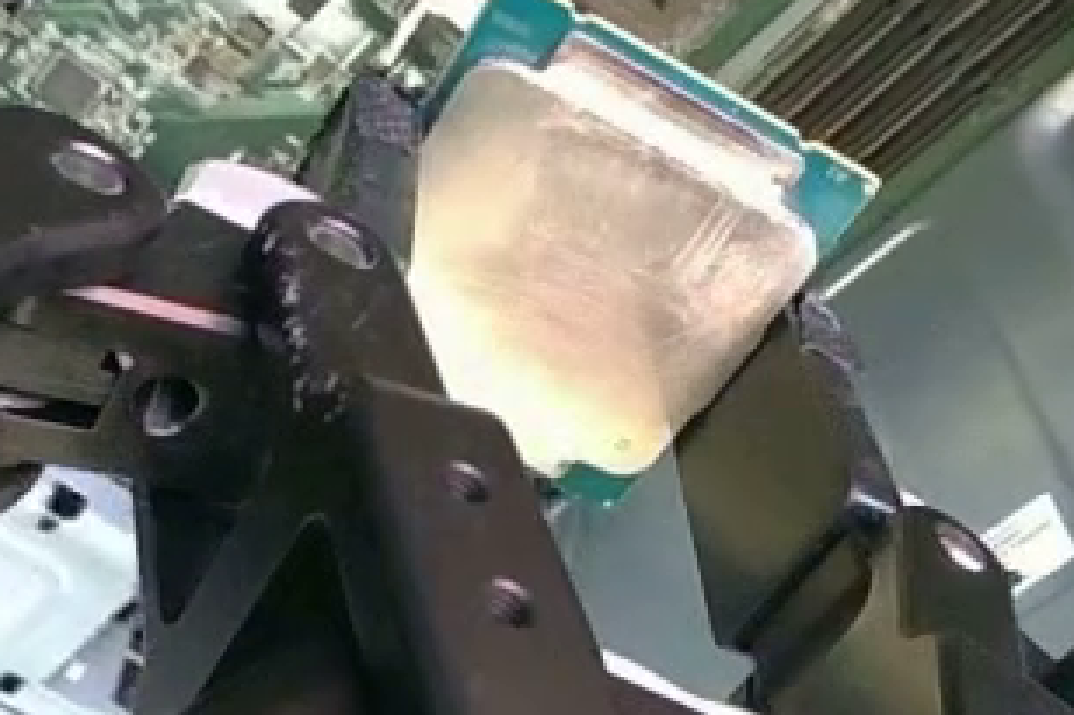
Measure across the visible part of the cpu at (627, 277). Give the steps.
Actual size ≈ 4.1 cm
Edge pixels: (419, 153), (748, 350)
Size in pixels = √((748 - 419)² + (350 - 153)²) = 383 px
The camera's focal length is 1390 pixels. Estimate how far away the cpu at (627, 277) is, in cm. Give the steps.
Distance = focal length × actual size / size in pixels = 1390 × 4.1 / 383 = 14.9 cm
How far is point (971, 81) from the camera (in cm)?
30.7
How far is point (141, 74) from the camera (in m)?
0.31
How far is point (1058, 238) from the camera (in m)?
0.28
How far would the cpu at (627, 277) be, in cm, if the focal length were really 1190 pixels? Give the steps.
Distance = focal length × actual size / size in pixels = 1190 × 4.1 / 383 = 12.7 cm
